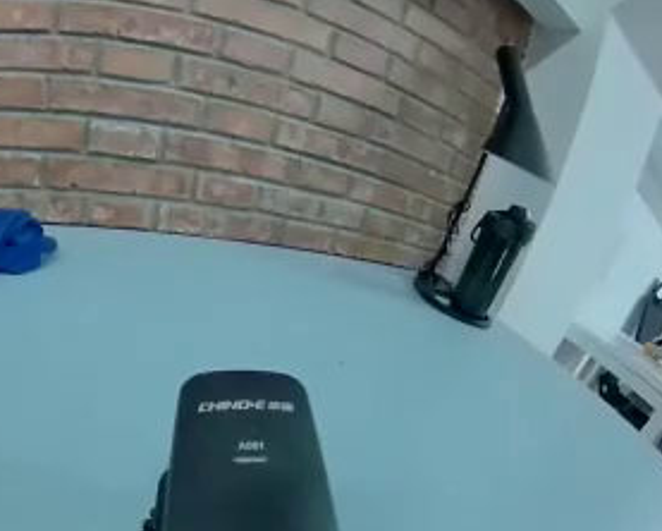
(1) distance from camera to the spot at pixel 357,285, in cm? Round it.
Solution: 63 cm
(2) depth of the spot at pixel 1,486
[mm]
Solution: 110 mm
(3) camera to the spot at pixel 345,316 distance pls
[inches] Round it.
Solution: 19 in
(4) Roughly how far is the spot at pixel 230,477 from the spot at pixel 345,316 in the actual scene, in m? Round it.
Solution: 0.39 m
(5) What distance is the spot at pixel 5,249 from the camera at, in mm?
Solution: 298 mm
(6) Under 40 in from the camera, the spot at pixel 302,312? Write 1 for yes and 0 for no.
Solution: 1
